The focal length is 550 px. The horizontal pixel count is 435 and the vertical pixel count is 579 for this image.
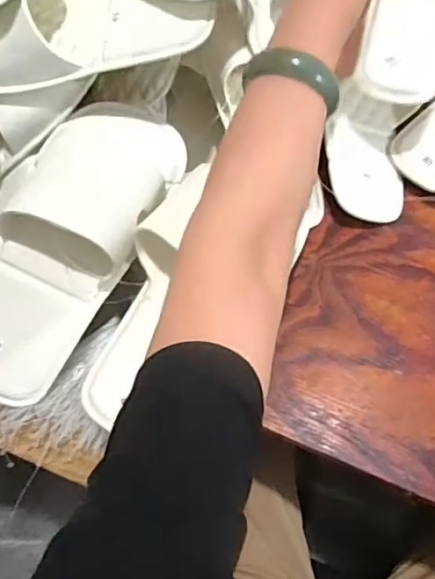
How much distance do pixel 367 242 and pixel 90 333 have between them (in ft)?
0.86

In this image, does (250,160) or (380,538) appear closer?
(250,160)

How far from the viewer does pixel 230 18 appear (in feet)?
1.79

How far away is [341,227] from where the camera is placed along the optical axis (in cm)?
51.5

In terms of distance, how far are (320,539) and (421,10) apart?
1036mm

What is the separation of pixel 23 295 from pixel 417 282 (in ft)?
1.13

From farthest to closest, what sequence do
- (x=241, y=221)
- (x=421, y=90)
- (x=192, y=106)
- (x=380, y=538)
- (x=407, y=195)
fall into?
(x=380, y=538) → (x=192, y=106) → (x=407, y=195) → (x=421, y=90) → (x=241, y=221)

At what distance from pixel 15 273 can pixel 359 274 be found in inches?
11.80

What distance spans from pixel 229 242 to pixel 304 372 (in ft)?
0.62

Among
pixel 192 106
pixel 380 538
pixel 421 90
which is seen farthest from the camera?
pixel 380 538

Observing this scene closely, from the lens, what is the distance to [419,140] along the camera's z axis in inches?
20.89

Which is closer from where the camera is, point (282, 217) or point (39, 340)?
point (282, 217)

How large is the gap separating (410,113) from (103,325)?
0.36 meters

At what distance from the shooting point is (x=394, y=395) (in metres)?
0.43

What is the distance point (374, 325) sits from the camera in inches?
18.42

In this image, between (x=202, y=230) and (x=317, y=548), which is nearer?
(x=202, y=230)

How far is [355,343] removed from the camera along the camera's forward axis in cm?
46.2

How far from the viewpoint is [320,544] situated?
114.7 centimetres

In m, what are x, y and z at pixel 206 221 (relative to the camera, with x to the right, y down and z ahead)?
(-0.006, -0.037, 0.313)

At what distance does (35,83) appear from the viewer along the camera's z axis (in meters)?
0.48

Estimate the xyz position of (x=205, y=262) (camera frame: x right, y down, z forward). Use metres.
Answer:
(-0.006, -0.014, 0.300)

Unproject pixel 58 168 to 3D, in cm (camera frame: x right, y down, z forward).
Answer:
(-12.8, -9.7, 47.3)

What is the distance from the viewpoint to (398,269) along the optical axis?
491mm
